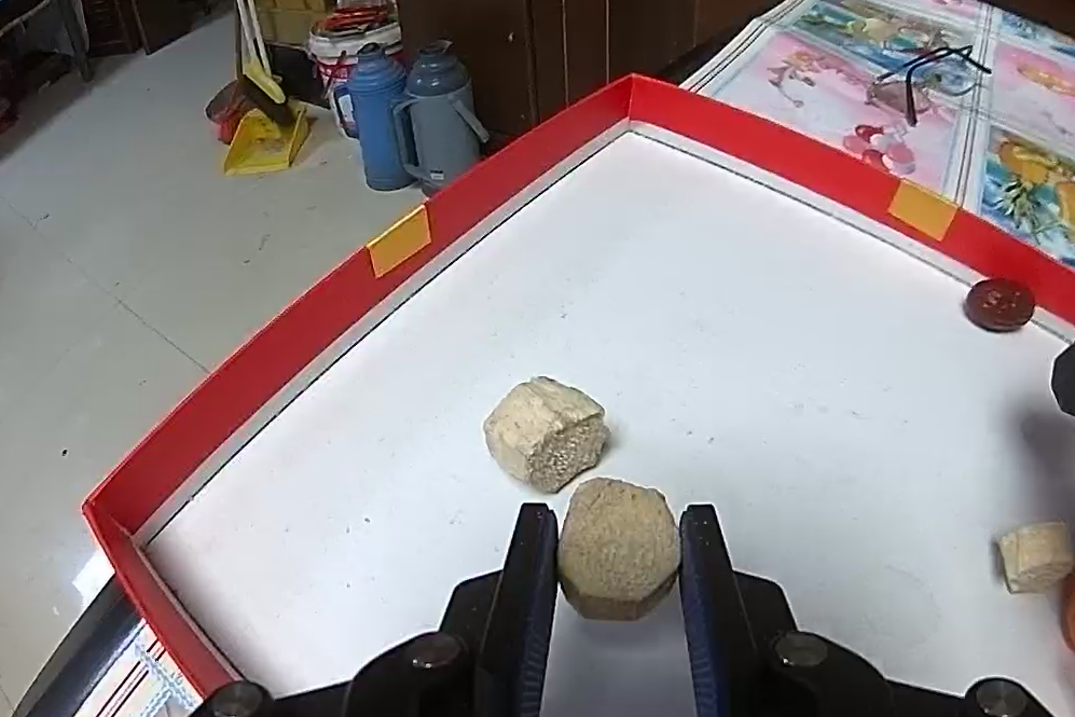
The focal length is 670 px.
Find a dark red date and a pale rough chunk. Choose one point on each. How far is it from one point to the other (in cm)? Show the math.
Dark red date: pixel (998, 305), depth ≈ 21.2 cm
Pale rough chunk: pixel (546, 433), depth ≈ 15.3 cm
Offset in the image plane ≈ 15.9 cm
Depth offset = 21.2 - 15.3 = 5.9 cm
Straight-line distance = √(offset in the image plane² + depth offset²) = √(15.9² + 5.9²) = 17.0 cm
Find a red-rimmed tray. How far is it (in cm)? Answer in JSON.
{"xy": [399, 246], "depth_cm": 20.0}
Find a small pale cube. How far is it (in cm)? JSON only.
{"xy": [1038, 557], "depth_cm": 14.2}
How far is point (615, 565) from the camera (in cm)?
10.7
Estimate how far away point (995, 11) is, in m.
0.455
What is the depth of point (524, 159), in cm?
23.6
